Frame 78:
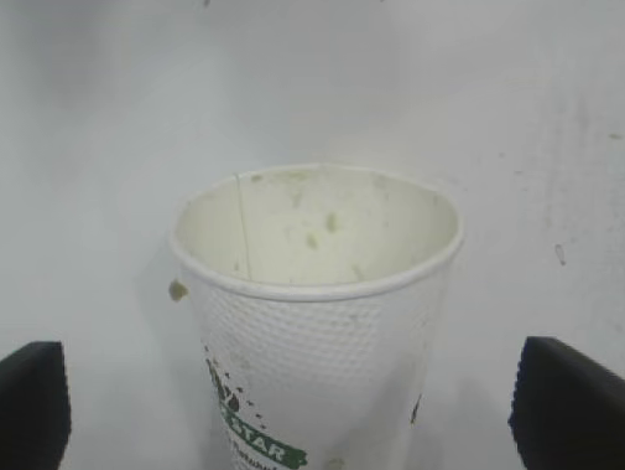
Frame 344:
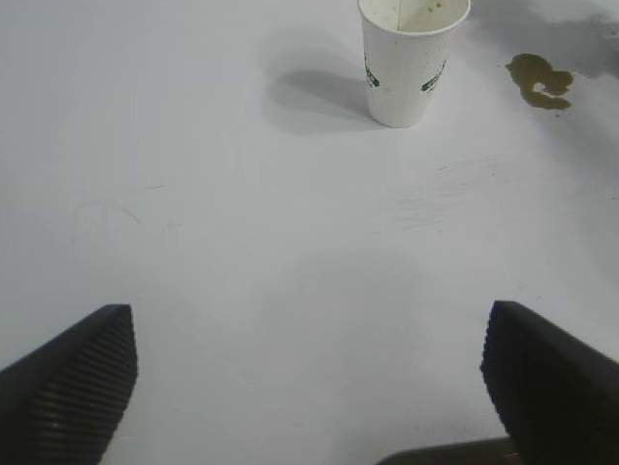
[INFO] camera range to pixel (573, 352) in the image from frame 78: 11.3 centimeters
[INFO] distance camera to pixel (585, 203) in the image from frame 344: 43.2 centimeters
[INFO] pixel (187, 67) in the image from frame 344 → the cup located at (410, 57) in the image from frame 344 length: 25.5 centimeters
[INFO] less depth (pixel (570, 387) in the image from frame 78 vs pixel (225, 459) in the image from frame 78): pixel (570, 387) in the image from frame 78
